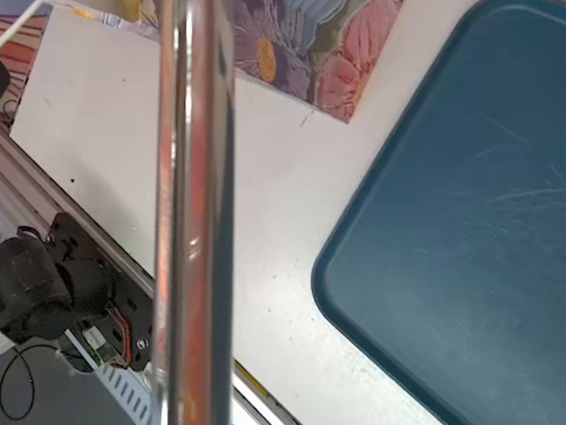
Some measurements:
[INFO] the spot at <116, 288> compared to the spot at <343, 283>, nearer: spot at <343, 283>
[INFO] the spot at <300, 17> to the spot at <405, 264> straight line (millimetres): 198
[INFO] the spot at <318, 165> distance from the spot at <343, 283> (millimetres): 96
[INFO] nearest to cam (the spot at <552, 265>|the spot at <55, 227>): spot at <552, 265>
